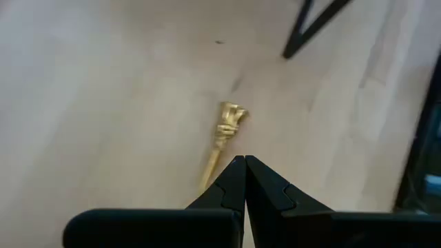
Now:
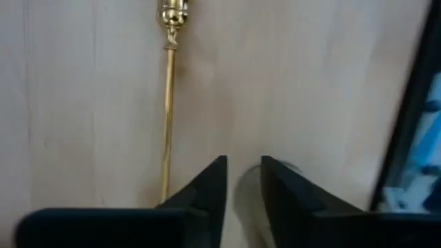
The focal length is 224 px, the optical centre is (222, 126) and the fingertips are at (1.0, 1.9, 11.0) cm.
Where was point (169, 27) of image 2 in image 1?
[221, 136]
